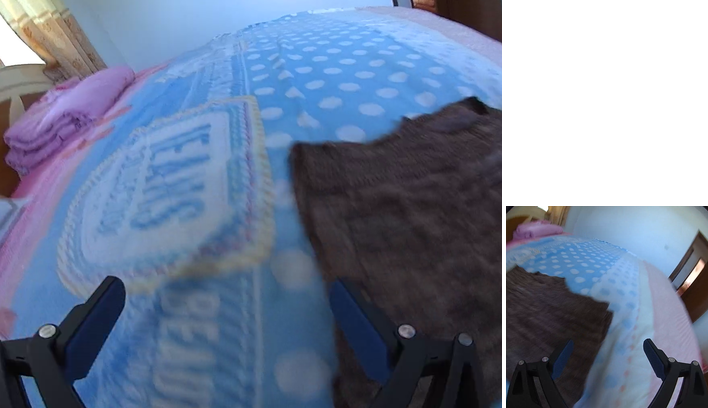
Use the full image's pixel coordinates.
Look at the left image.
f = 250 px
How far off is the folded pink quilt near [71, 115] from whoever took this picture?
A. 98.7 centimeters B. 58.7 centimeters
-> B
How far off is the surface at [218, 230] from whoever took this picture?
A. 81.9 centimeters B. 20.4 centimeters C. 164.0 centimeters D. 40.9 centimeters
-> B
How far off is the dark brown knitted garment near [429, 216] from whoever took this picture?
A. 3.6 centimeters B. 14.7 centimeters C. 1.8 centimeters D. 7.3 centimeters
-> B
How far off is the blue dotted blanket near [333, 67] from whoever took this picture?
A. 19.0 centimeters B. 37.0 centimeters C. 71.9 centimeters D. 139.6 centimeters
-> B
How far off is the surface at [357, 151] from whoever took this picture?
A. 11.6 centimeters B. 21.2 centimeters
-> B
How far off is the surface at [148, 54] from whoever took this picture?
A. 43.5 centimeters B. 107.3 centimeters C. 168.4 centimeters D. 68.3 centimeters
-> C
